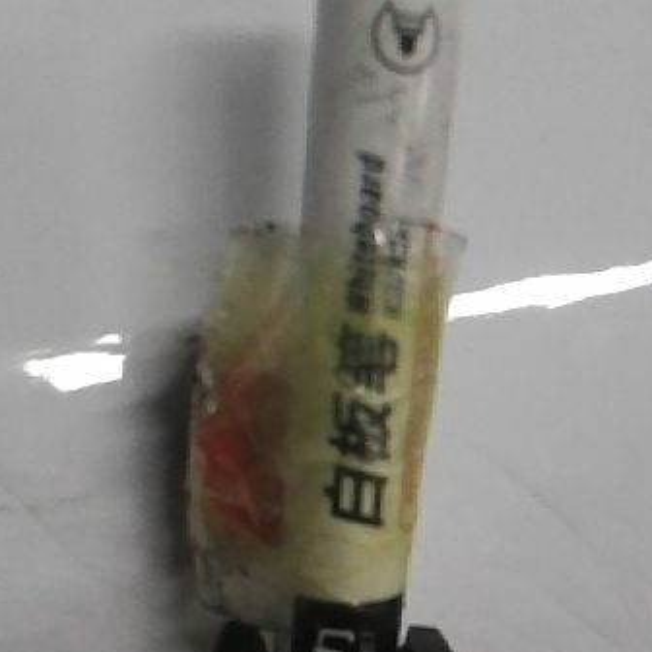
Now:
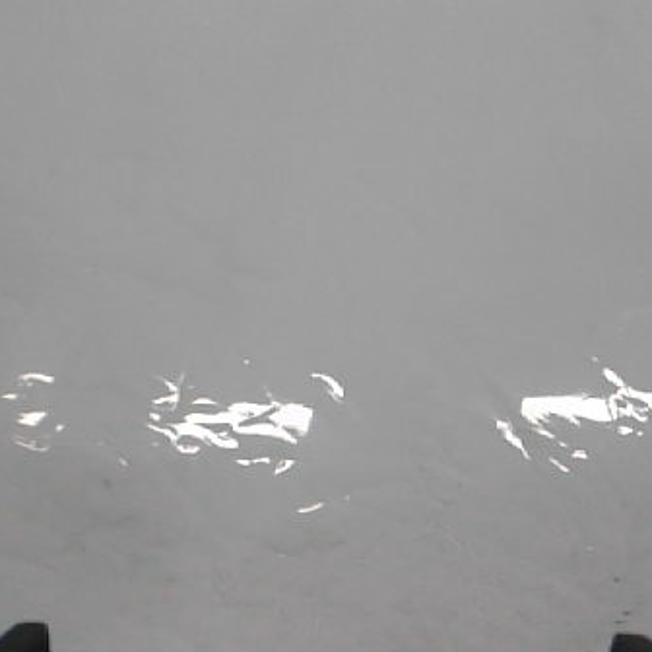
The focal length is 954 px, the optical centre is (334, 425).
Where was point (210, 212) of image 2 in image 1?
out of view
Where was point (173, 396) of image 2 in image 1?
out of view
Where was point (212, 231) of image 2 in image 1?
out of view
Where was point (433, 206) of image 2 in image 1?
out of view
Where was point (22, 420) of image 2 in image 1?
out of view
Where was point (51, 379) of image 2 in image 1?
out of view
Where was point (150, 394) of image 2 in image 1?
out of view
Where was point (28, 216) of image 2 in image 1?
out of view
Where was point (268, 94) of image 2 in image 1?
out of view
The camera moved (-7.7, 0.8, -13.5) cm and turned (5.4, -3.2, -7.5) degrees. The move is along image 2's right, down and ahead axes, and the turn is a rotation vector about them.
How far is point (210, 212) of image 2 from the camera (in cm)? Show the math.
Match in image 1: out of view, so can't triangulate
Depth ≈ 21.4 cm
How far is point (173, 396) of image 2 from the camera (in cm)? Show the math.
Match in image 1: out of view, so can't triangulate
Depth ≈ 21.5 cm
